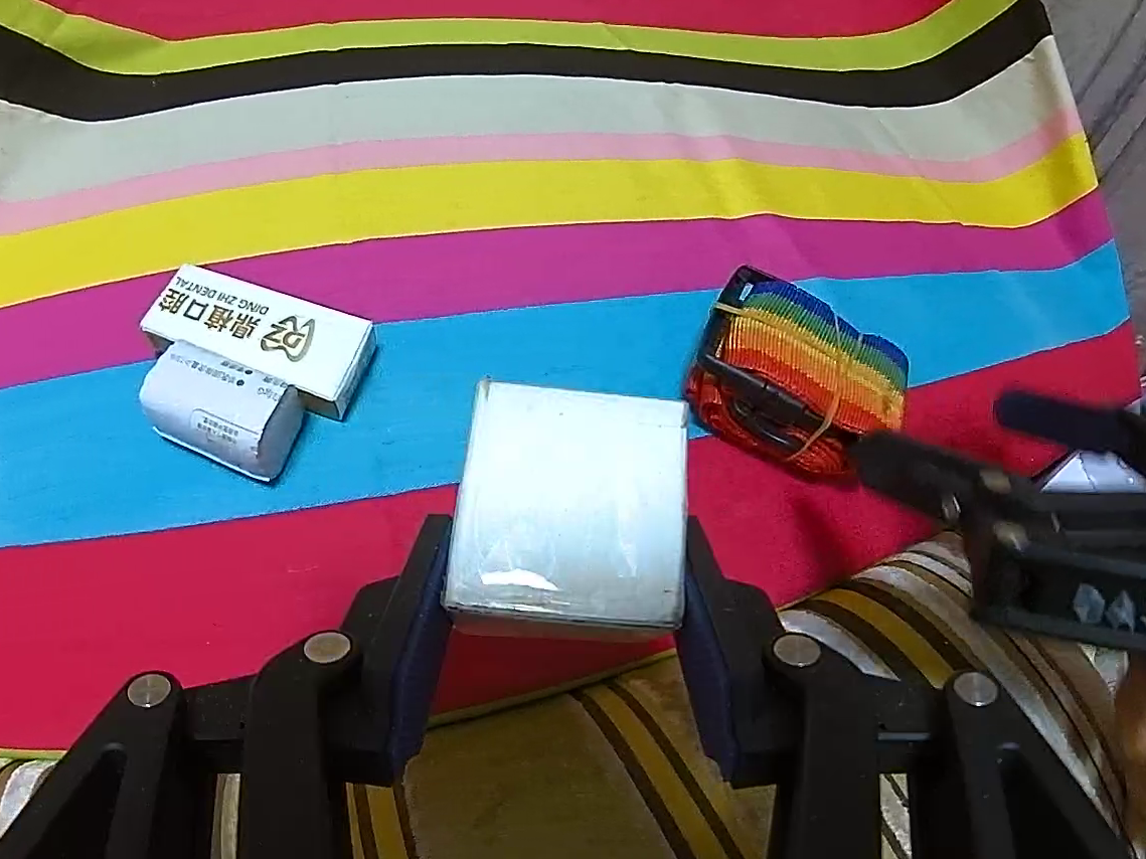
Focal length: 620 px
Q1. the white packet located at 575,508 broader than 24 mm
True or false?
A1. True.

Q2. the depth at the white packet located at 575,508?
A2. 103 mm.

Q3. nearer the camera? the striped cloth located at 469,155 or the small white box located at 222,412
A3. The small white box.

